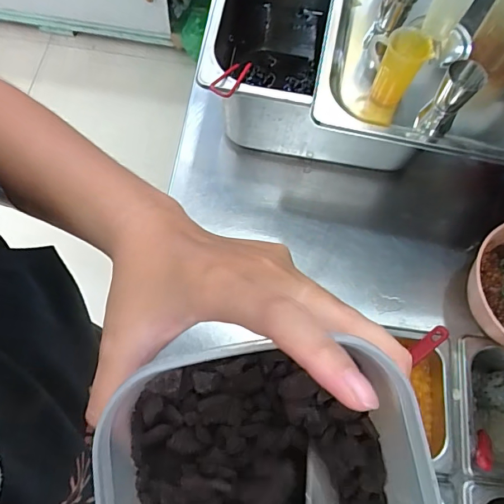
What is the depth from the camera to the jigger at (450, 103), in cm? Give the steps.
Opposite edges: (476, 62), (426, 138)
True span across the line of sight: about 9.1 cm
Span in pixels = sqrt((476 - 426)^2 + (138 - 62)^2) = 91 px
Focal length: about 440 px
Distance from the camera = focal length * true span / span in pixels = 440 * 9.1 / 91 = 44.0 cm
